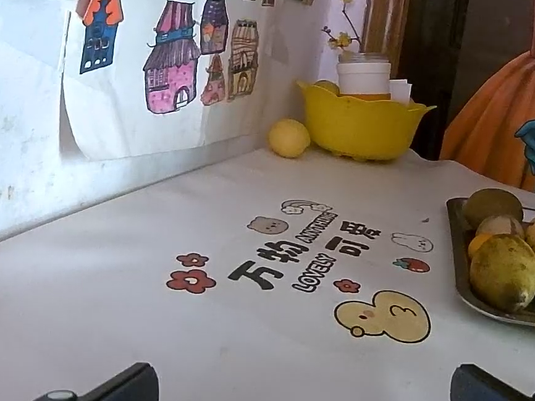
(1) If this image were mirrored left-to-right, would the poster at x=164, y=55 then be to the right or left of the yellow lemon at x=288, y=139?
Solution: right
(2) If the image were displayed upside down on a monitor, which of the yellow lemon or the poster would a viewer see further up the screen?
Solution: the yellow lemon
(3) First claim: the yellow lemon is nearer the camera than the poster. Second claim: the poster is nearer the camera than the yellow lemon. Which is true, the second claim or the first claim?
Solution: the second claim
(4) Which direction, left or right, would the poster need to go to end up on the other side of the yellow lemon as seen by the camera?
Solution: right
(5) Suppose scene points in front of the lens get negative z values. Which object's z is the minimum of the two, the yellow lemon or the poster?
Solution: the yellow lemon
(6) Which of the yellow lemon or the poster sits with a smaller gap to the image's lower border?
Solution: the yellow lemon
